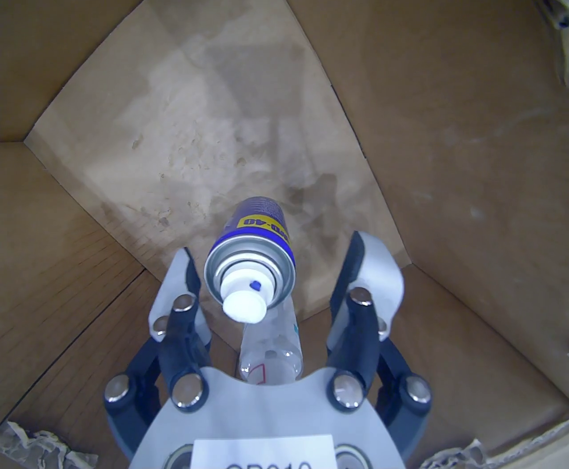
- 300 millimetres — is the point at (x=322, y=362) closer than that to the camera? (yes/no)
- Yes.
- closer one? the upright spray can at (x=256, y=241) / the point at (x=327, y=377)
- The point at (x=327, y=377).
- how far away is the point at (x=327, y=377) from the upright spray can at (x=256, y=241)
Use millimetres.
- ~64 millimetres.
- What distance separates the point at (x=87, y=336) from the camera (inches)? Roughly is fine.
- ~5 inches.
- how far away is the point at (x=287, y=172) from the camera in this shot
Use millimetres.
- ~175 millimetres.
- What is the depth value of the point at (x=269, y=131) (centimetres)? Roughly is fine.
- ~16 centimetres.
